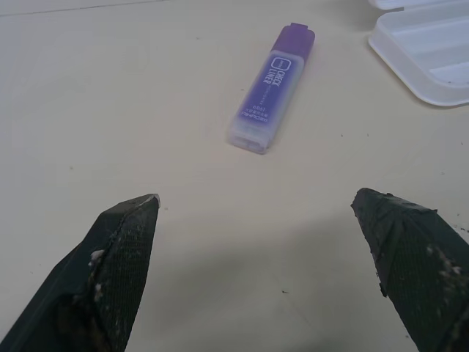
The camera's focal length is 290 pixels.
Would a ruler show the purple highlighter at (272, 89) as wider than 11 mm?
Yes
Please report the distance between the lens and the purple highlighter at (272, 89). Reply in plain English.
It's roughly 176 mm from the lens.
